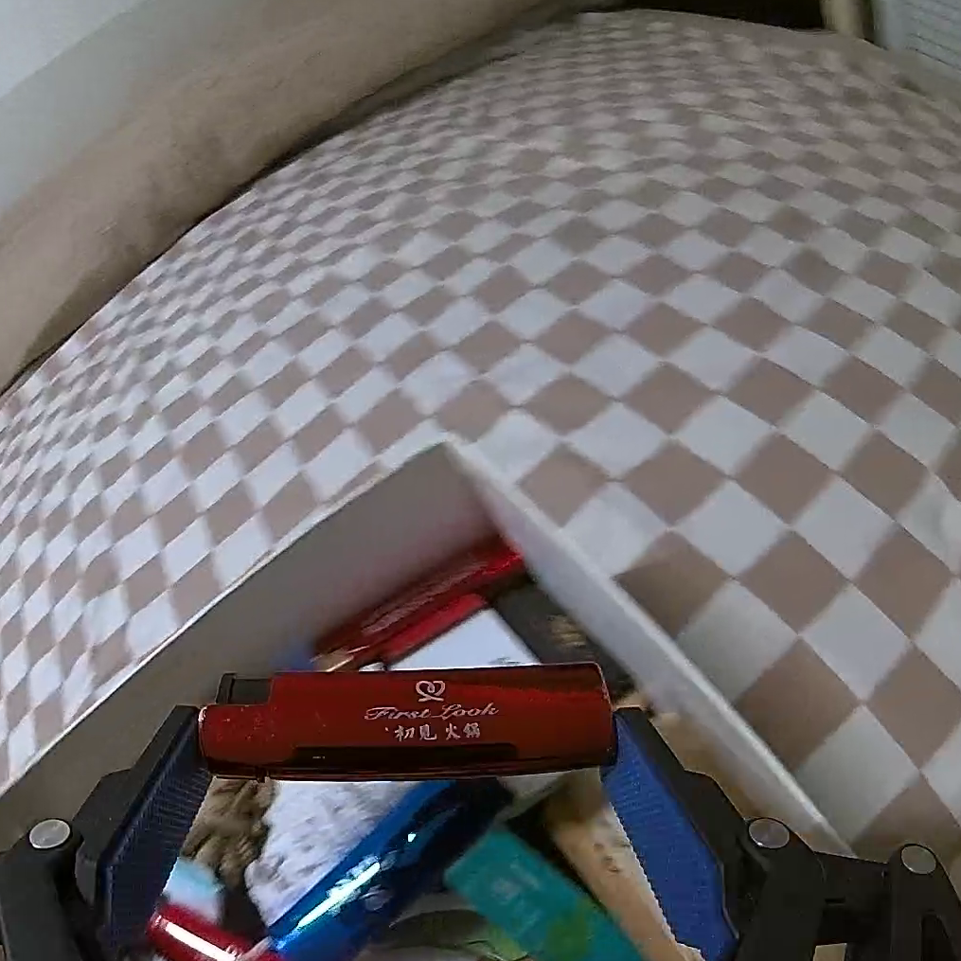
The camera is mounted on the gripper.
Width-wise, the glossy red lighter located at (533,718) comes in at 2.1 cm.
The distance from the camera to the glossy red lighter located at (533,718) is 10.8 cm.
